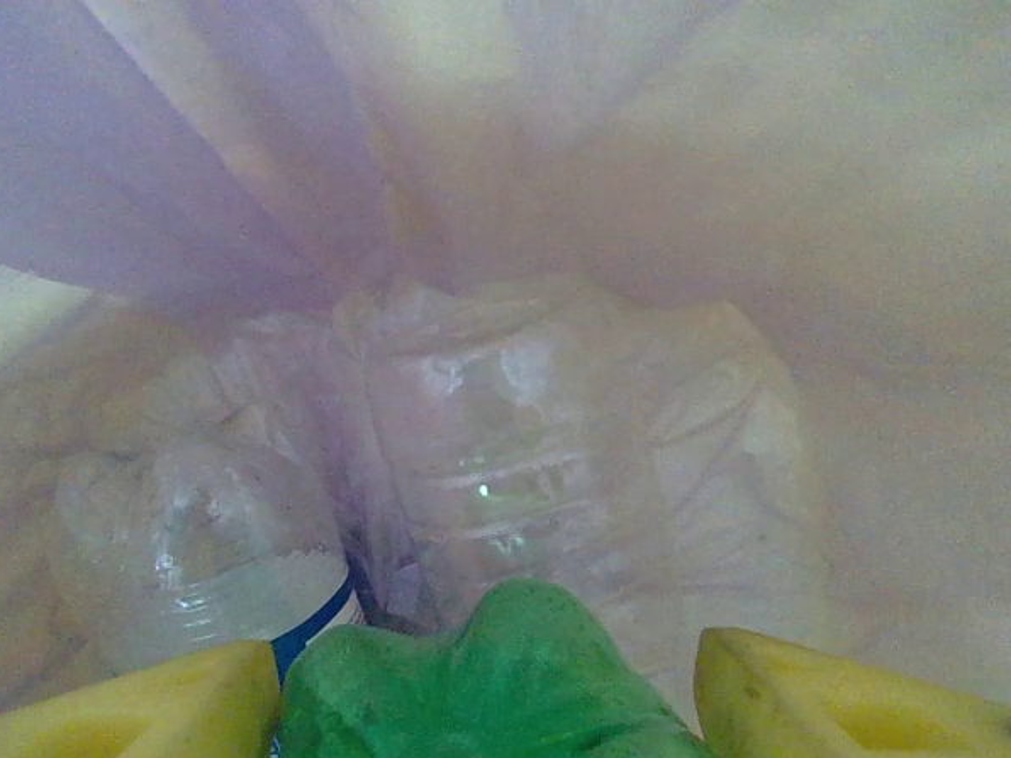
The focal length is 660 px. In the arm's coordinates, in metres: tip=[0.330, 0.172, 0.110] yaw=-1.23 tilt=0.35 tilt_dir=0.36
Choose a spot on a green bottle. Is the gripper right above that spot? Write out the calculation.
Green bottle: pixel (469, 755)
Where the gripper would land: (485, 666)
Offset right in the image ~ -0.002 m
Offset up in the image ~ -0.002 m
Image right, in the arm's axes = (cos(yaw), sin(yaw)) = (cos(-1.23), sin(-1.23)) = (0.334, -0.942)
Image up, in the arm's axes = (-sin(yaw), cos(yaw)) = (0.942, 0.334)
Move = offset right * image right + offset up * image up = -0.002 * (0.334, -0.942) + (-0.002) * (0.942, 0.334) = (-0.003, 0.001) m
Target = tip + move = (0.330, 0.172) + (-0.003, 0.001) = (0.327, 0.173) m
Distance to move = sqrt((-0.003)**2 + 0.001**2) = 0.003 m
Lined up (within 0.02 m)? 0.003 < 0.02, so yes
